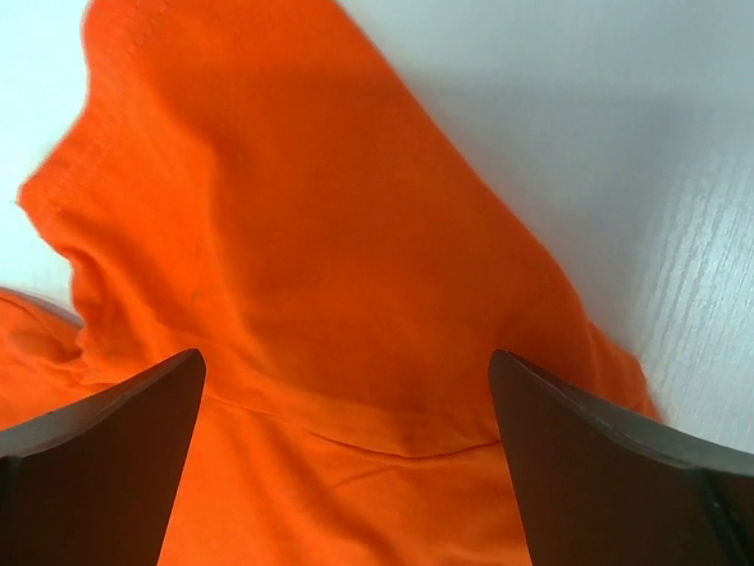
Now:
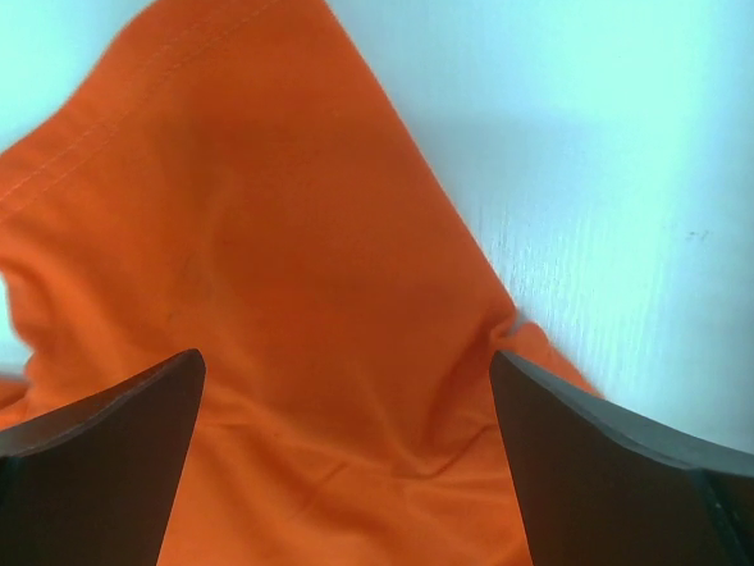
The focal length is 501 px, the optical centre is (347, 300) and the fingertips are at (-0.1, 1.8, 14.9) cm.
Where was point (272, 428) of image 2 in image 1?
[289, 417]
